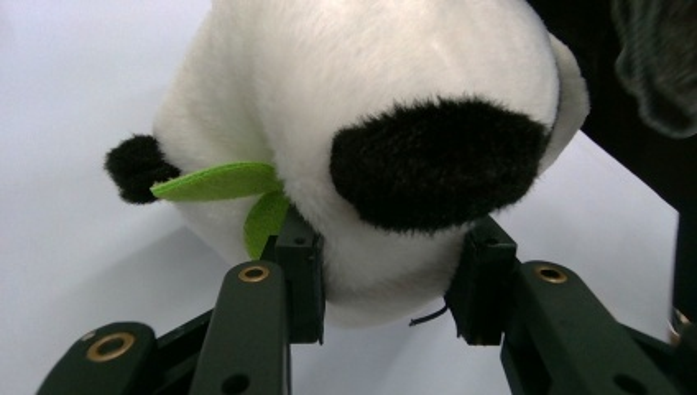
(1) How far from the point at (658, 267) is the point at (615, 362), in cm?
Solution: approx 40 centimeters
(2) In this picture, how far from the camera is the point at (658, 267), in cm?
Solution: Looks like 35 centimeters.
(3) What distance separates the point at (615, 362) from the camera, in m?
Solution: Around 0.05 meters.
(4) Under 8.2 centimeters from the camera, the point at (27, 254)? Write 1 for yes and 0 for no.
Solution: 0
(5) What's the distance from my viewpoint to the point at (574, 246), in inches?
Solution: Depth: 12 inches.
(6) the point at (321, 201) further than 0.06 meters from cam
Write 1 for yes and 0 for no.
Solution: 1
